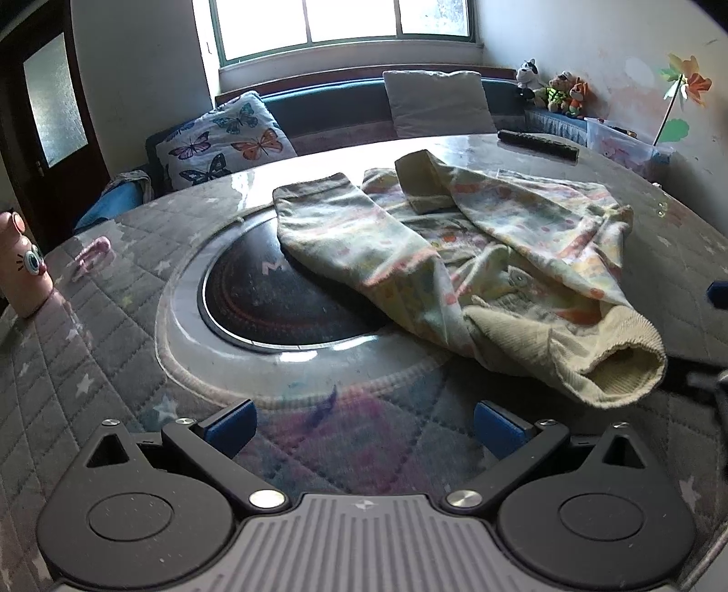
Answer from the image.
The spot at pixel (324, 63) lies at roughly 6 ft from the camera.
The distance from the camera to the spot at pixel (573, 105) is 5 ft.
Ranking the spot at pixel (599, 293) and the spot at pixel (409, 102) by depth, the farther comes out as the spot at pixel (409, 102).
